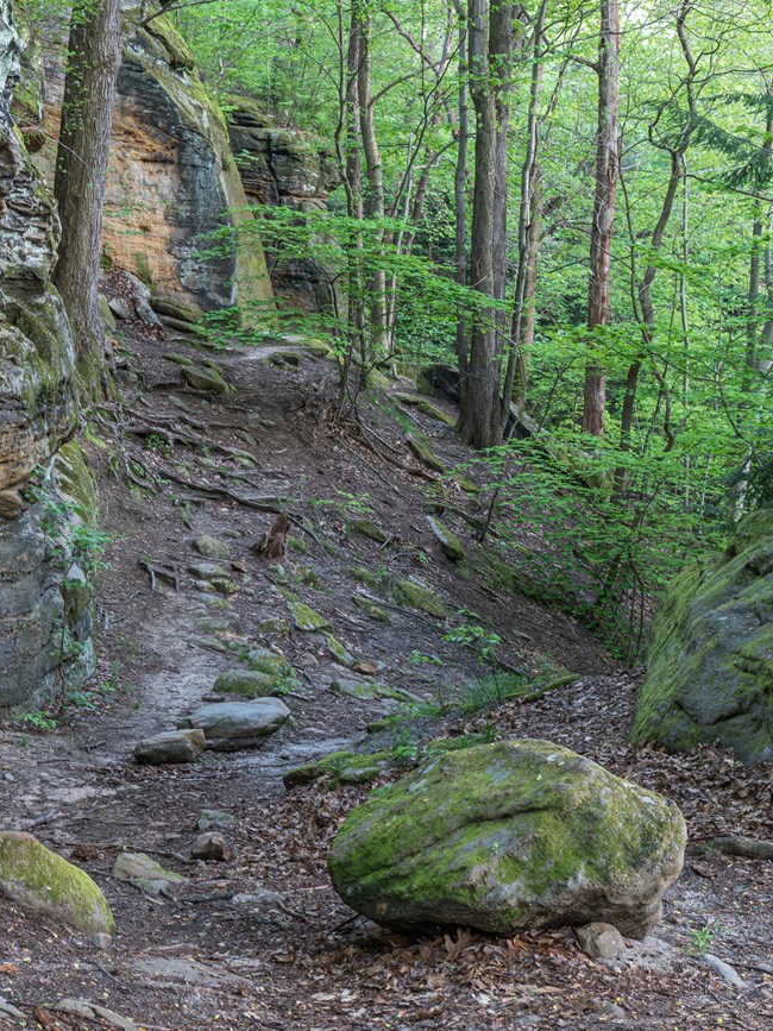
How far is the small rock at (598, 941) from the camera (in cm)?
486.3
